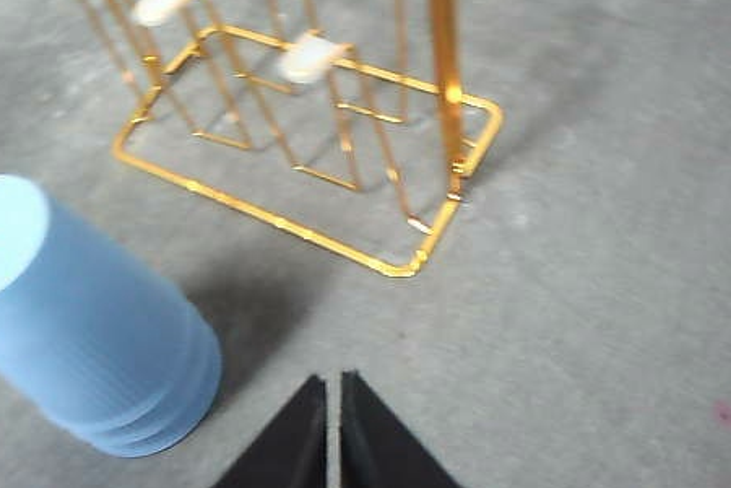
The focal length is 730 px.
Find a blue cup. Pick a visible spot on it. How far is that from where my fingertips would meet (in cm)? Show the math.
Where the fingertips would meet: pixel (335, 398), depth ≈ 12.3 cm
Blue cup: pixel (83, 329), depth ≈ 29.4 cm
Ahead = object depth - fingertip depth = 29.4 - 12.3 = 17.1 cm
Right of the fingertips ≈ -9.9 cm
Down from the fingertips ≈ 1.3 cm
Total distance = √(ahead² + right² + down²) = √(17.1² + (-9.9)² + 1.3²) = 19.8 cm
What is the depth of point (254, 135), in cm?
47.3
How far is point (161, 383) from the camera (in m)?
0.340
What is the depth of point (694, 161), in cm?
39.6
